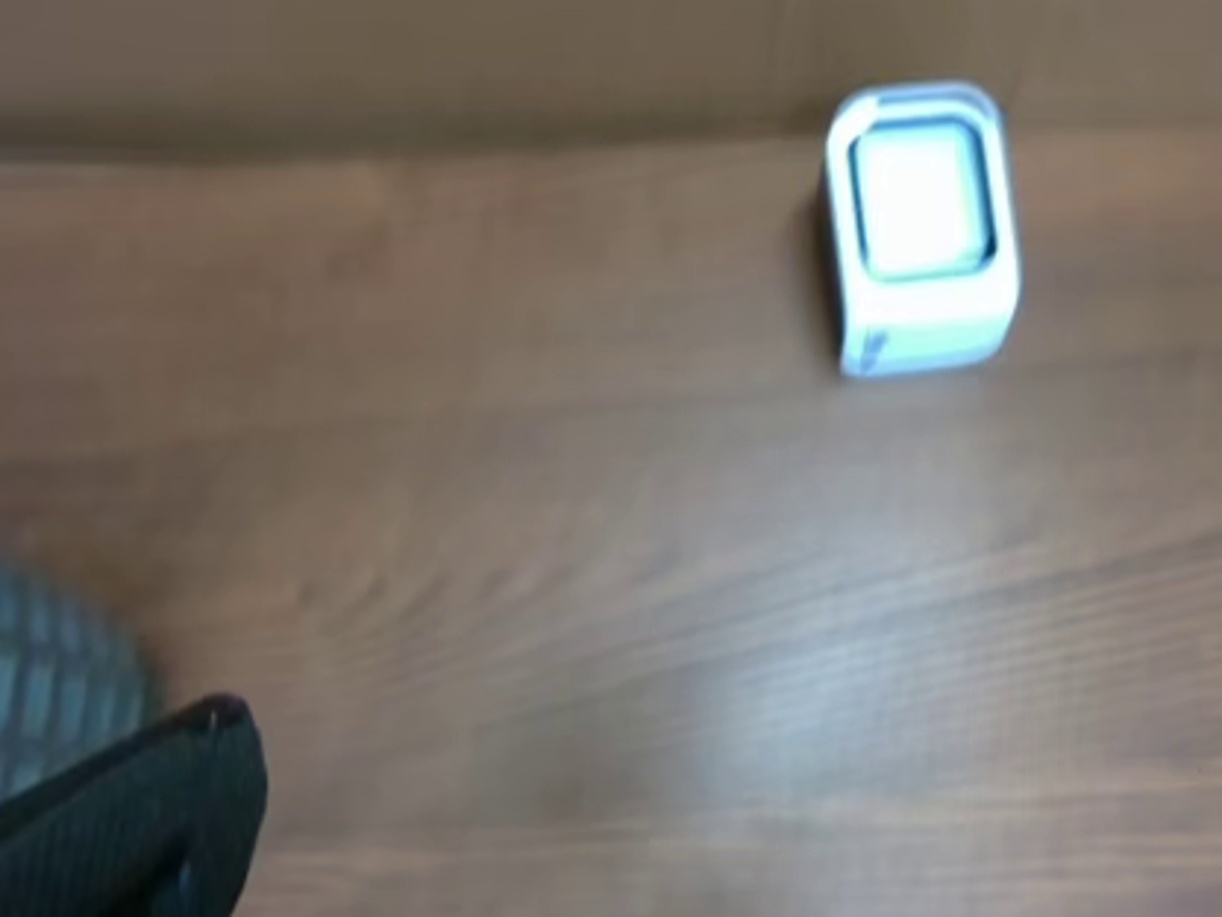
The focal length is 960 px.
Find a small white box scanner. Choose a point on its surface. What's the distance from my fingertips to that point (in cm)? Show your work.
Where the fingertips would meet: at (741, 752), depth ≈ 9.5 cm
Small white box scanner: at (915, 171), depth ≈ 48.4 cm
Ahead = object depth - fingertip depth = 48.4 - 9.5 = 38.9 cm
Right of the fingertips ≈ 8.4 cm
Down from the fingertips ≈ -15.7 cm
Straight-line distance = sqrt(ahead^2 + right^2 + down^2) = sqrt(38.9^2 + 8.4^2 + (-15.7)^2) = 42.8 cm
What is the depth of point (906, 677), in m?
0.470
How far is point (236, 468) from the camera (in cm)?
49.5
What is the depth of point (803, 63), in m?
0.546
